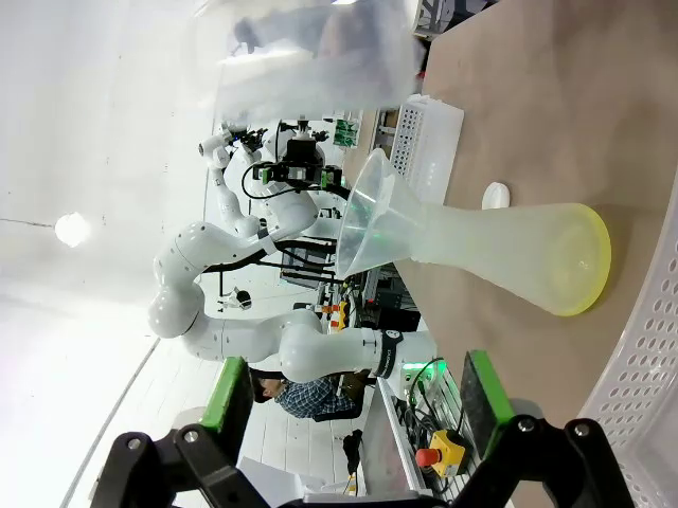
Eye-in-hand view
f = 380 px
(1) ok so the solution at (x=587, y=266) and pixel (x=72, y=182), which one is further away from the camera in this shot
Solution: pixel (x=72, y=182)
(2) Need to know the nearer one: pixel (x=50, y=386) or pixel (x=101, y=289).
Solution: pixel (x=50, y=386)
(3) What's the length of the vector from the solution at (x=587, y=266) to pixel (x=51, y=259)?
Solution: about 17.4 ft
(4) Estimate the camera's range to pixel (x=94, y=350).
Solution: about 9.8 ft
(5) Estimate depth: pixel (x=51, y=259).
Solution: about 12.8 ft
(6) Distance of pixel (x=28, y=140) from camera < 8.4 ft? Reply YES or NO.
Solution: NO
(7) What's the distance from my viewpoint to pixel (x=178, y=168)?
Solution: about 13.1 ft
